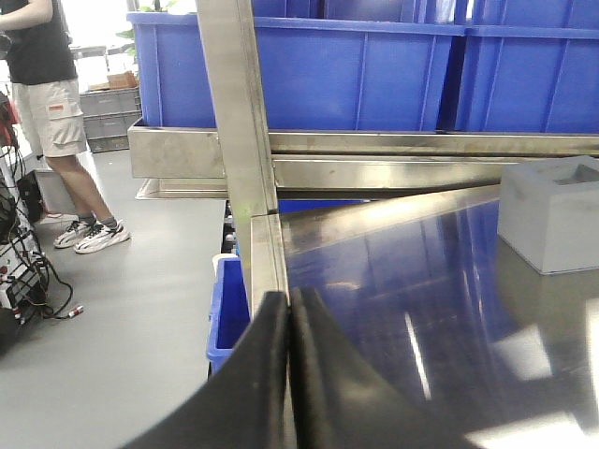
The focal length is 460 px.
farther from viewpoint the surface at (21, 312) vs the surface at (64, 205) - the surface at (64, 205)
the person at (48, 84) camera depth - 2087 millimetres
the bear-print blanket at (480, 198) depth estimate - not in the image
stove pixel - no stove in this image
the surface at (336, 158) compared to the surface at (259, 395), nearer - the surface at (259, 395)
